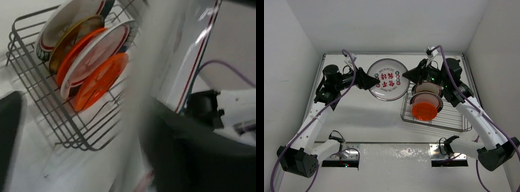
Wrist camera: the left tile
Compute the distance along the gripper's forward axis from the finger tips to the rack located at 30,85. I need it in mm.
211mm

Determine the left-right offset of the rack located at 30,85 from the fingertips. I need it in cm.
left by 10.6cm

